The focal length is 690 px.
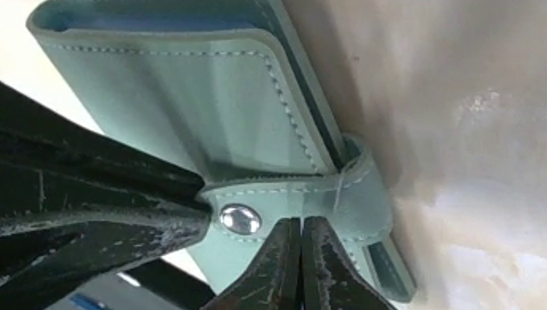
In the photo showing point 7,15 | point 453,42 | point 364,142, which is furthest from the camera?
point 7,15

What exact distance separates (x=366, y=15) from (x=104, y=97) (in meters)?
0.06

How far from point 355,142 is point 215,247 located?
45 mm

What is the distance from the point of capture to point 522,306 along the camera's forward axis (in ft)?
0.55

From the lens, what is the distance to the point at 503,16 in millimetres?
111

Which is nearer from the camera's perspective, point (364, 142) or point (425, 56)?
point (425, 56)

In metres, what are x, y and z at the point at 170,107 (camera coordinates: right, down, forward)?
(-0.021, -0.010, 0.144)

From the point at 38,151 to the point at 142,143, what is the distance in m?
0.03

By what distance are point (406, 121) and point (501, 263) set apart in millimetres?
45

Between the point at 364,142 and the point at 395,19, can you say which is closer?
the point at 395,19

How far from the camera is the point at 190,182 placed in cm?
15.4

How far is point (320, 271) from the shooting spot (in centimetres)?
10.9

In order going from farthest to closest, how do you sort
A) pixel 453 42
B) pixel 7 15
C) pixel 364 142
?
pixel 7 15 > pixel 364 142 > pixel 453 42

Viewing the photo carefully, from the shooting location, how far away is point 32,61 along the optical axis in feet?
0.71

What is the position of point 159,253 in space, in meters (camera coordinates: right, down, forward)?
(-0.026, 0.023, 0.165)

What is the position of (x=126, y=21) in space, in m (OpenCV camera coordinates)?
(-0.031, -0.029, 0.148)

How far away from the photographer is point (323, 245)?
12.3 cm

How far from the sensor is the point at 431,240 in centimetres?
17.0

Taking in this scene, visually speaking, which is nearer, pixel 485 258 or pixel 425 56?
pixel 425 56

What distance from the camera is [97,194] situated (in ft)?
0.43

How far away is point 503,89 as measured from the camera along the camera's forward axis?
0.12 m

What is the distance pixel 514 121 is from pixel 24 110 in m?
0.09

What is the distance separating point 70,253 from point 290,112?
5.3 centimetres
